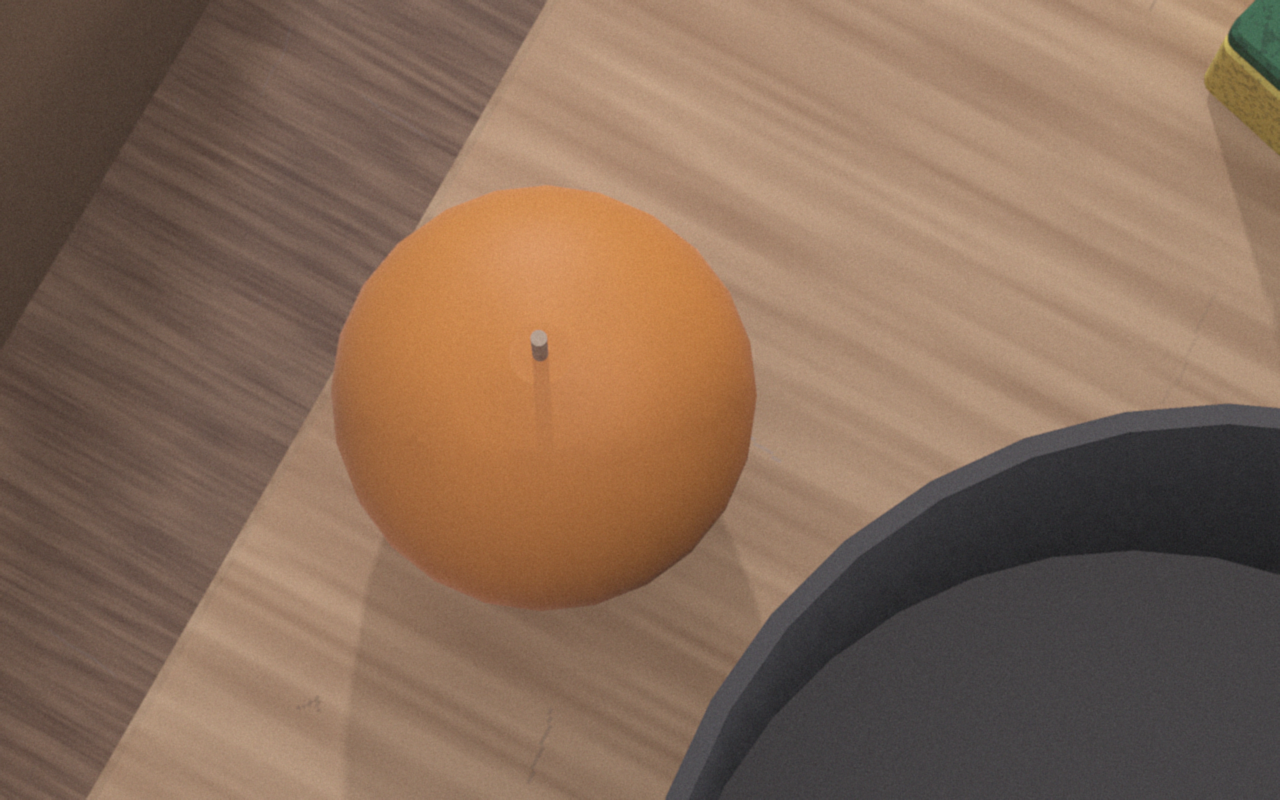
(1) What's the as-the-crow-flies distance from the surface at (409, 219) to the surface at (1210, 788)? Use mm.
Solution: roughly 939mm
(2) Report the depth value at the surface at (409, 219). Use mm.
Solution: That's 1468mm.
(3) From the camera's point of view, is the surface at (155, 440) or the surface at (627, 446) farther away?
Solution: That's the surface at (155, 440).
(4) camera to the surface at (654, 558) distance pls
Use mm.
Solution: Approximately 532mm.
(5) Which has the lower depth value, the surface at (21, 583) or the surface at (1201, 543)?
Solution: the surface at (1201, 543)
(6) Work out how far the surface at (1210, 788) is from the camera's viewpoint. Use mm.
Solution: 561mm, roughly.
